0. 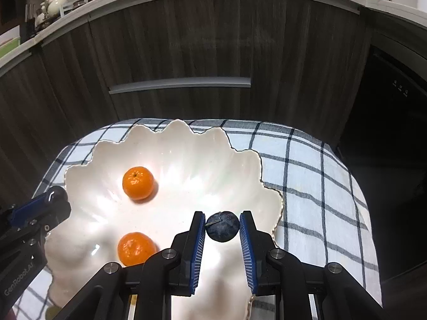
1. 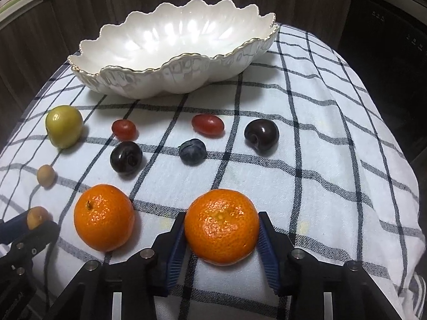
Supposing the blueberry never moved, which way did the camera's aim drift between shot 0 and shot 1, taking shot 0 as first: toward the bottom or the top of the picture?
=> the bottom
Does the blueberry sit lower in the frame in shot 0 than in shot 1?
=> yes
